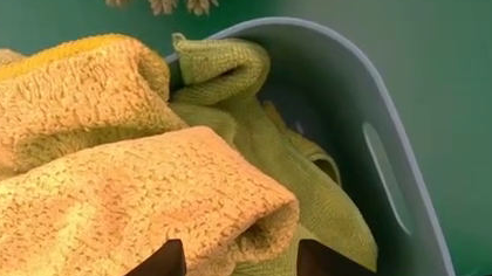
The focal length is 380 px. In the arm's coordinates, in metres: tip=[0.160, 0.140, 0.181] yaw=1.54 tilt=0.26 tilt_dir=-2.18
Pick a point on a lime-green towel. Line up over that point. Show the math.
Lime-green towel: at (225, 64)
Where the gripper would land: (255, 227)
Offset right in the image ~ -0.019 m
Offset up in the image ~ 0.060 m
Image right, in the arm's axes = (cos(yaw), sin(yaw)) = (cos(1.54), sin(1.54)) = (0.031, 1.000)
Image up, in the arm's axes = (-sin(yaw), cos(yaw)) = (-1.000, 0.031)
Move = offset right * image right + offset up * image up = -0.019 * (0.031, 1.000) + 0.060 * (-1.000, 0.031) = (-0.061, -0.017) m
Goal = tip + move = (0.160, 0.140) + (-0.061, -0.017) = (0.099, 0.123) m
Length of the move = sqrt((-0.061)**2 + (-0.017)**2) = 0.063 m
Already lined up (within 0.02 m)? 0.063 >= 0.02, so no
